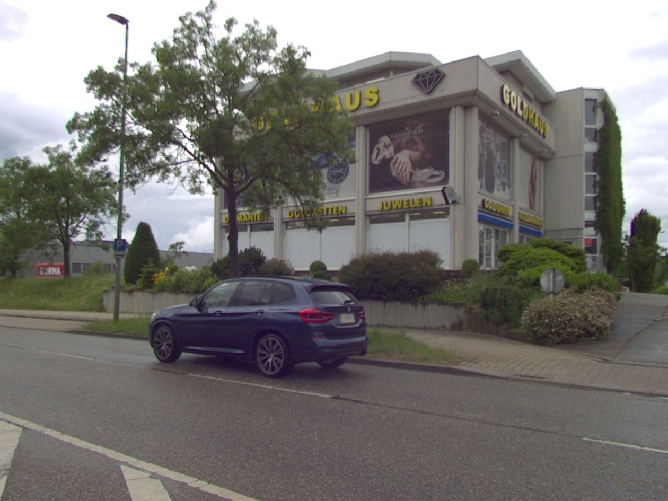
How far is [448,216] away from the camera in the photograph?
27.8 meters

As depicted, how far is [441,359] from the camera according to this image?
10.1 metres

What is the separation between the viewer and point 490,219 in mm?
25288

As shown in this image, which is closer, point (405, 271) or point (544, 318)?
point (544, 318)

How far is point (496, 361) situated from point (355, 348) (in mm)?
3699

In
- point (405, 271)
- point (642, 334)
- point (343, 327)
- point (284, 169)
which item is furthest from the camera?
point (405, 271)

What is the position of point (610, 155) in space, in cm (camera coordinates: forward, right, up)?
(3305, 1634, 544)

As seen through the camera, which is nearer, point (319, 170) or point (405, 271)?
point (319, 170)

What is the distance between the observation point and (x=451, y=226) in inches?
921

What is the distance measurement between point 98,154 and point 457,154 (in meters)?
15.4

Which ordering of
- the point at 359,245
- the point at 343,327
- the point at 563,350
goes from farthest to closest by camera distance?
the point at 359,245
the point at 563,350
the point at 343,327

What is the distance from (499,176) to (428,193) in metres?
5.05

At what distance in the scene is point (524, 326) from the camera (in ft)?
45.7

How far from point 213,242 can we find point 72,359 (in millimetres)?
21423

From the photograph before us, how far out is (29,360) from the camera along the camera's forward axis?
10249 millimetres

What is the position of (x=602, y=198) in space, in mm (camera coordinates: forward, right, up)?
(32817, 15804, 2949)

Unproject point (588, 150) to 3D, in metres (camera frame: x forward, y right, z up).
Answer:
(33.15, 15.12, 5.79)

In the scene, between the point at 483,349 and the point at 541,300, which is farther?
the point at 541,300

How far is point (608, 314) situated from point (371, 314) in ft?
24.7

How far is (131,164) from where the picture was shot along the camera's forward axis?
42.4 feet

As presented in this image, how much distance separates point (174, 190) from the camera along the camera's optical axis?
15966mm

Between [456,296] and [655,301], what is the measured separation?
5.95 m

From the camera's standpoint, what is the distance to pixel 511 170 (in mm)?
28649
